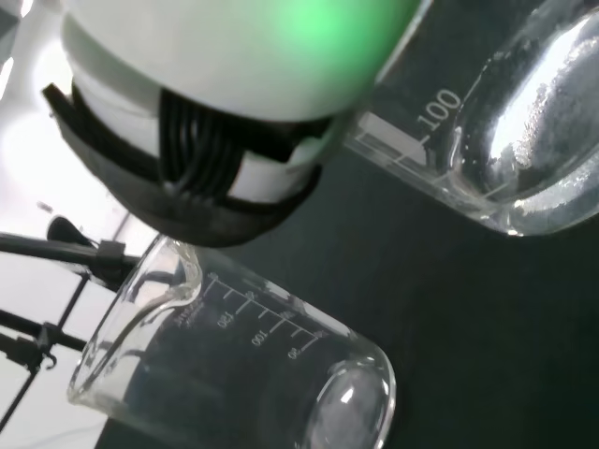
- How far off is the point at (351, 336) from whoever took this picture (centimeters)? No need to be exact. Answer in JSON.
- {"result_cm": 21}
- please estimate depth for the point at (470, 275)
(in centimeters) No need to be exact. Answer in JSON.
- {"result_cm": 21}
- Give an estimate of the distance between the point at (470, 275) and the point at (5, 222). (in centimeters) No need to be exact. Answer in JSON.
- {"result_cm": 467}
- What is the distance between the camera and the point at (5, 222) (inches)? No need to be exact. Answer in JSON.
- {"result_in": 169}
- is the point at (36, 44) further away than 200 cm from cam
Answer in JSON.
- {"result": true}
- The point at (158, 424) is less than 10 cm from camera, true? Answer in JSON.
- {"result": false}
